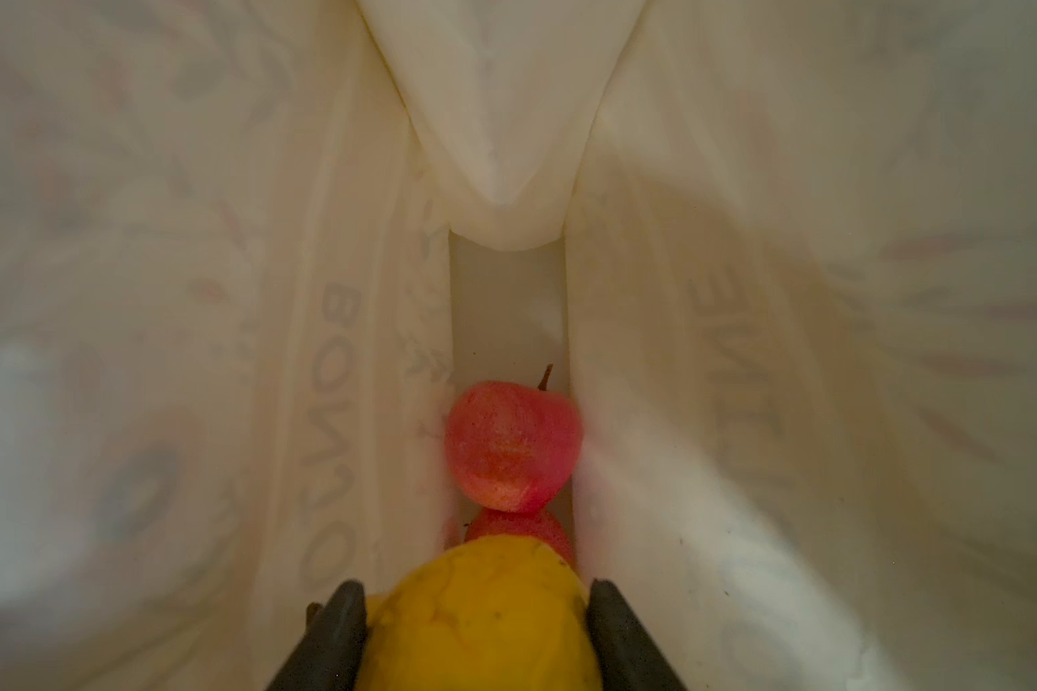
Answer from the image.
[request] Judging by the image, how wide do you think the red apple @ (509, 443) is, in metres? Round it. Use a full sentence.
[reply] To fit around the red apple @ (509, 443), the fingers should spread 0.06 m.
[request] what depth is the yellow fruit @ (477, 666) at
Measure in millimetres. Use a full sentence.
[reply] The depth of the yellow fruit @ (477, 666) is 72 mm.
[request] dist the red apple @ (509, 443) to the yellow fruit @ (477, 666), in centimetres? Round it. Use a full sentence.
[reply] Taking depth into account, the red apple @ (509, 443) and the yellow fruit @ (477, 666) are 12 cm apart.
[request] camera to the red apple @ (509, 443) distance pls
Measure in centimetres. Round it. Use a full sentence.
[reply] In this image, the depth of the red apple @ (509, 443) is roughly 19 cm.
